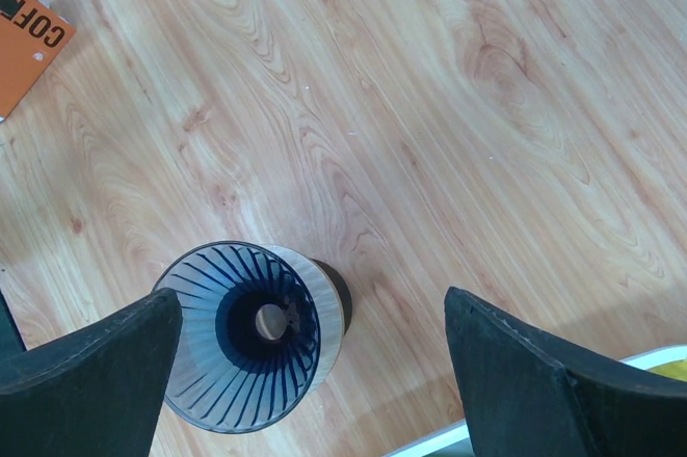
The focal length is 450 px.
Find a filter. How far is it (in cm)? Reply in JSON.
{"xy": [263, 296], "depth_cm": 28.5}
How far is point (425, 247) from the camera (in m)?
0.40
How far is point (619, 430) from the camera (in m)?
0.06
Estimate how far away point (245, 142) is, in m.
0.44
